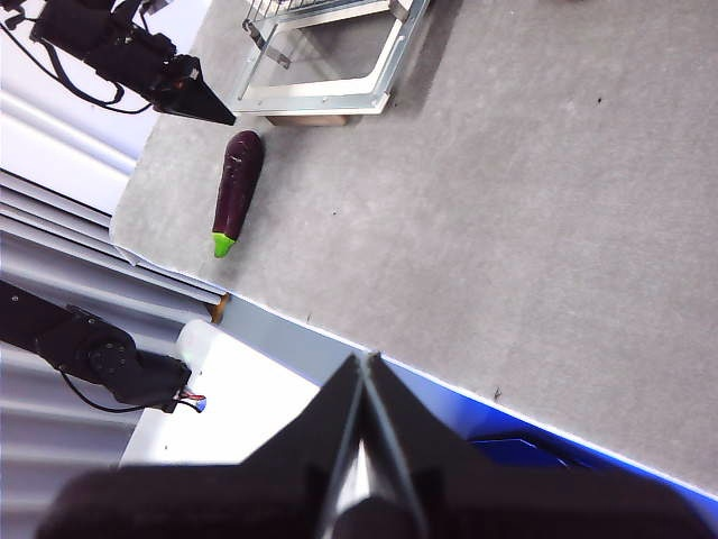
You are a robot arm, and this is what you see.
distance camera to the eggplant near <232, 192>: 64.0 centimeters
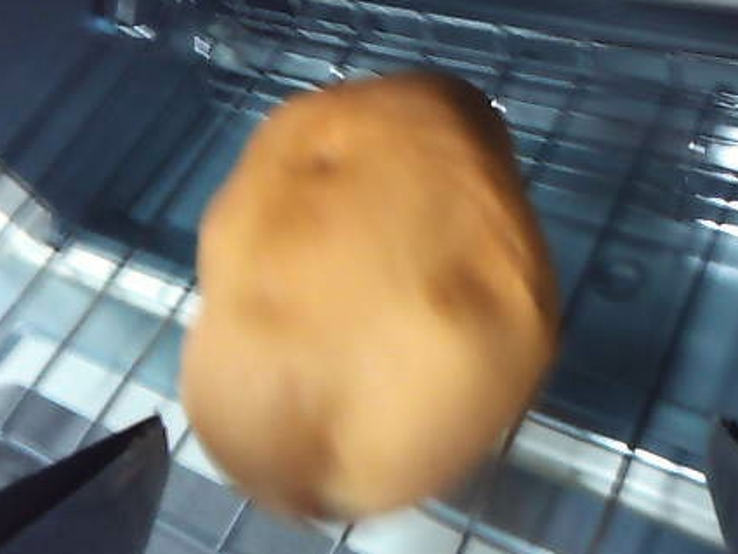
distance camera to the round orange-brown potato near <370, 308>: 12.5 centimeters
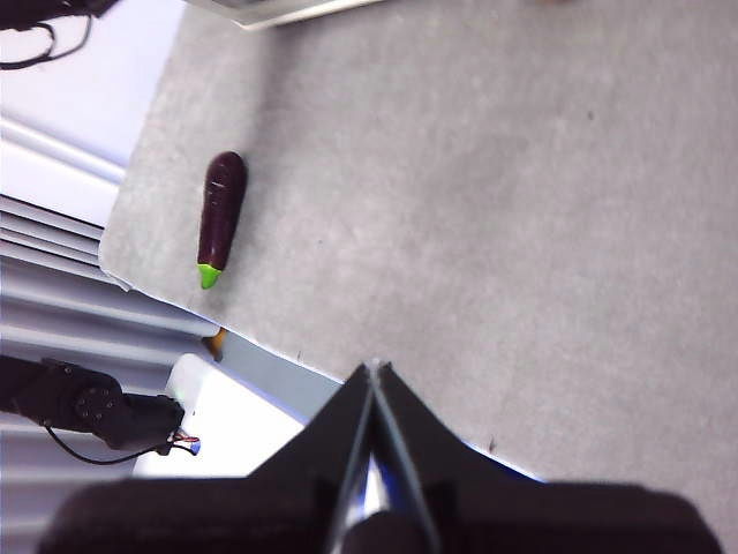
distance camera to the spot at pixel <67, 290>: 147.7 centimeters
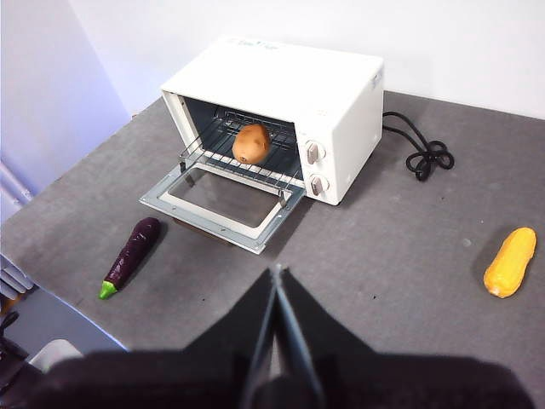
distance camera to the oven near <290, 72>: 67.8 centimeters
